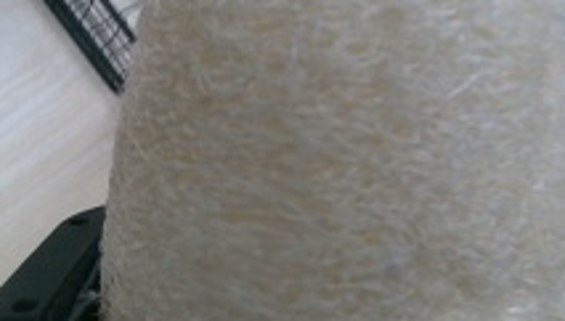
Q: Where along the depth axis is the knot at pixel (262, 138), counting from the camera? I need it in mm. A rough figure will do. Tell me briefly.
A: I can't tell, because I don't see any knot.
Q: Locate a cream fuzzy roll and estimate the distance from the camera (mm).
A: (343, 232), 60 mm
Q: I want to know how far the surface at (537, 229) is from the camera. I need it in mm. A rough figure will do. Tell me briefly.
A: Its depth is about 65 mm.
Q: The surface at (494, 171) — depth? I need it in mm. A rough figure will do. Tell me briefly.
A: Its depth is about 63 mm.
